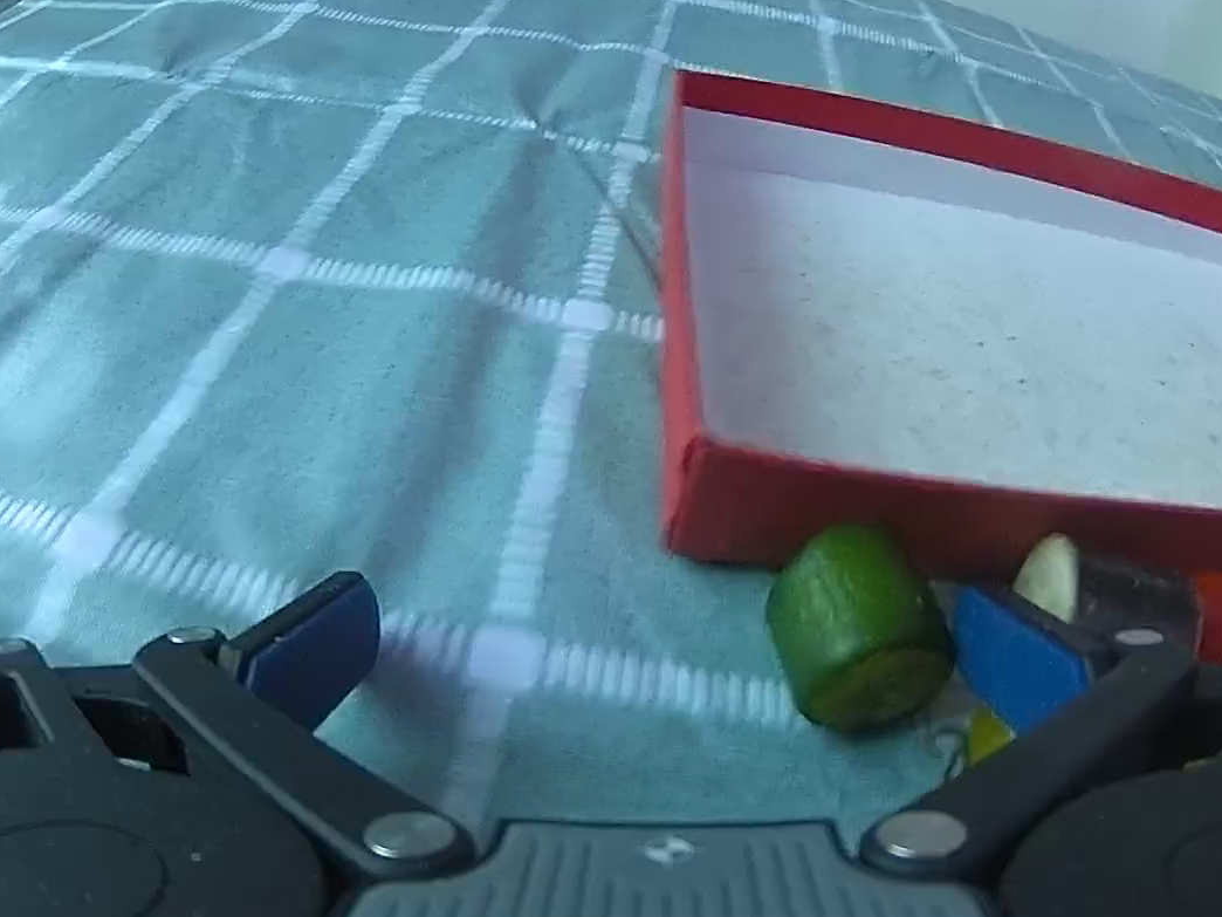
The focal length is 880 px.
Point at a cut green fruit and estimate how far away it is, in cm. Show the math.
Position in the image: (857, 627)
Endpoints: (778, 655), (933, 598)
Size in the image = sqrt((933 - 778)^2 + (655 - 598)^2) = 165 px
True size ≈ 2.9 cm
Depth = focal length * true size / size in the image = 880 * 2.9 / 165 = 15.5 cm
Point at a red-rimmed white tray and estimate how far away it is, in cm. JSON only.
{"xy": [968, 336], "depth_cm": 25.8}
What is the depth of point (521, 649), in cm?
15.5
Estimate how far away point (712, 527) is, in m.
0.172
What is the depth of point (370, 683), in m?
0.143
